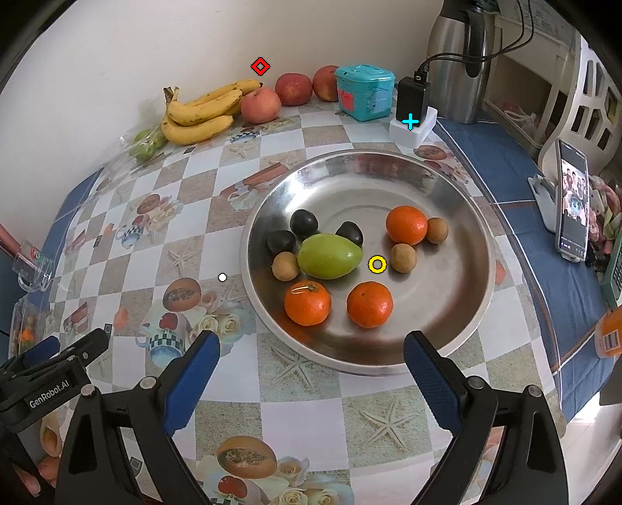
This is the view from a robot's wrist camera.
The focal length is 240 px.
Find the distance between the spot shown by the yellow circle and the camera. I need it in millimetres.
219
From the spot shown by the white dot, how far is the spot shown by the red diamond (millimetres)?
465
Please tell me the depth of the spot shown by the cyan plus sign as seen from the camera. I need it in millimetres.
273
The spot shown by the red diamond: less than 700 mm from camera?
yep
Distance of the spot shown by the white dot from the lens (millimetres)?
235
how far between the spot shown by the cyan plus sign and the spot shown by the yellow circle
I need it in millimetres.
226
